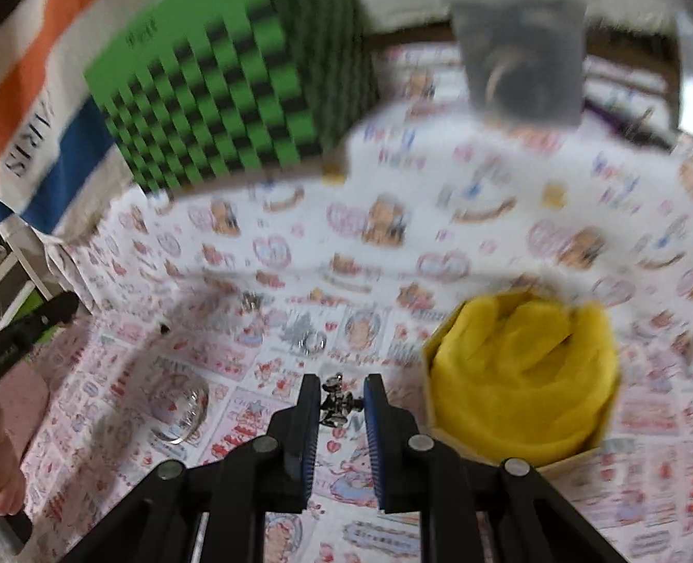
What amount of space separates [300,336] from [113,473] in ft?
0.707

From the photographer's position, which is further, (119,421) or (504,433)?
(119,421)

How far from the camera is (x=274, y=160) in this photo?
16.7 centimetres

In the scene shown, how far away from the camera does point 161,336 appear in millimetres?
299

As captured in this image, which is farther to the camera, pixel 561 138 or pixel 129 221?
pixel 129 221

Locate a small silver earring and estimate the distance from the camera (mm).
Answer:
(334, 401), 120 mm

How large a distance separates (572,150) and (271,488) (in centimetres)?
19.3

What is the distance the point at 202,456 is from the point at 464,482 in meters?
0.200

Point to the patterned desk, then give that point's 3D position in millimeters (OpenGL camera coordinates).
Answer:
(395, 263), at (34, 12, -219)

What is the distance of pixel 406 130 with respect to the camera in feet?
0.534

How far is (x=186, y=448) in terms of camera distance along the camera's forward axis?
0.193 meters

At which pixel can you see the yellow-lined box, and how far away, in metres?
[519, 382], 0.161 metres

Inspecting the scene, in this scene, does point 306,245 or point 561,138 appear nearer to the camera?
point 561,138

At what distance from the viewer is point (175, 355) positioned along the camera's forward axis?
0.879 ft

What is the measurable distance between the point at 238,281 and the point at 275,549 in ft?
0.788

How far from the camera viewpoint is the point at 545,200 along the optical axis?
0.494ft

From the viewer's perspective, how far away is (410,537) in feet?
0.409

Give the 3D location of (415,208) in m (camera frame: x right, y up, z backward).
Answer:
(0.042, 0.045, -0.186)

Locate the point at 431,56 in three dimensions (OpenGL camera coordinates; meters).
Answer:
(0.069, 0.183, -0.202)

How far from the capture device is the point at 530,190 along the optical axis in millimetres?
151
